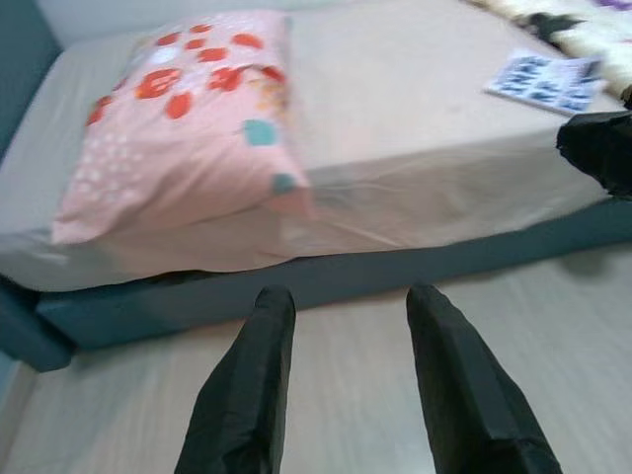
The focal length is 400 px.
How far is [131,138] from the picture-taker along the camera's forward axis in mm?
613

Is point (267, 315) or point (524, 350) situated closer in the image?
point (267, 315)

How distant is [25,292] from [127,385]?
0.298 m

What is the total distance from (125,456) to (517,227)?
952mm

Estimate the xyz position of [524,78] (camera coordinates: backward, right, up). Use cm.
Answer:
(-82.4, 42.3, 32.3)

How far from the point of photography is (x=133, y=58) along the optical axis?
0.832m

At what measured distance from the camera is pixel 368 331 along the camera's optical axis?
941 millimetres

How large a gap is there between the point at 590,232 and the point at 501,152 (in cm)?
40.7

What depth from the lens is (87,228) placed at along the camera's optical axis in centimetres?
62.9

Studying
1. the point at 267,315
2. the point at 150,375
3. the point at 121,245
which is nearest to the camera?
the point at 267,315

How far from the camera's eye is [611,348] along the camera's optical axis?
2.759 feet

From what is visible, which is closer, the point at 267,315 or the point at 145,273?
the point at 267,315

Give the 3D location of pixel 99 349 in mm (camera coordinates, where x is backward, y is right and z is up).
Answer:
(-985, -549, -284)

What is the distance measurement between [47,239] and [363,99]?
0.671 meters

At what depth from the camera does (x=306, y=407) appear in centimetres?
82.3

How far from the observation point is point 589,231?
95.5 cm

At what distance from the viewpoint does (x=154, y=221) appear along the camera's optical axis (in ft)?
2.204

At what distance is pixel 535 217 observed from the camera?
850 mm

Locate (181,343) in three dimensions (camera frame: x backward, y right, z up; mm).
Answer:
(-986, -344, -268)

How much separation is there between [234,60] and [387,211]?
0.393m

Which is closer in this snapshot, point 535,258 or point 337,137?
point 337,137

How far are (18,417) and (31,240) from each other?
0.428 m

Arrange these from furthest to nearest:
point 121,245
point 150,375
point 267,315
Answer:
point 150,375 → point 121,245 → point 267,315
